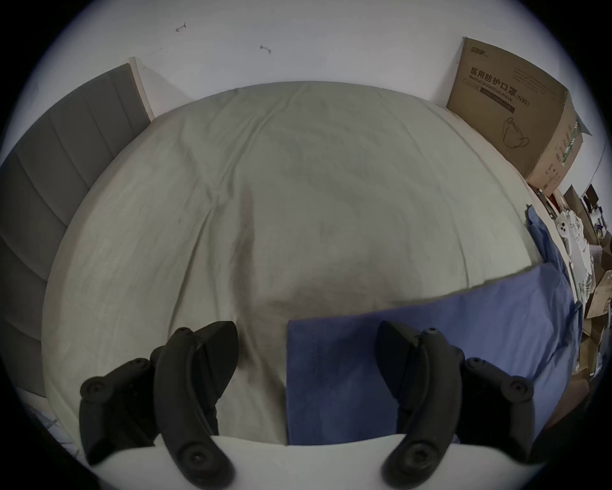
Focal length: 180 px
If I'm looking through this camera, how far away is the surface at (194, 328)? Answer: Somewhere near 108 millimeters.
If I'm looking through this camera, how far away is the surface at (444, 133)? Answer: Somewhere near 313 millimeters.
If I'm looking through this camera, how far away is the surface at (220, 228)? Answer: Somewhere near 153 millimeters.
